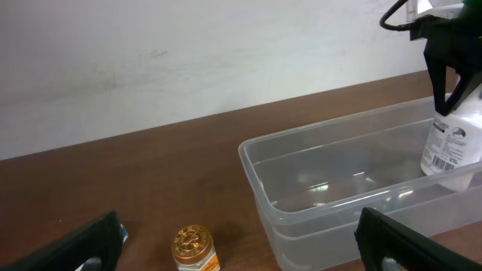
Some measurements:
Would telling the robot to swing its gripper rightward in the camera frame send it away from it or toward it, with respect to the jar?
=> away from it
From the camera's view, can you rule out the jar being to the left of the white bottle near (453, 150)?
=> no
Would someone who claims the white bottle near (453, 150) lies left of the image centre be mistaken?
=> yes
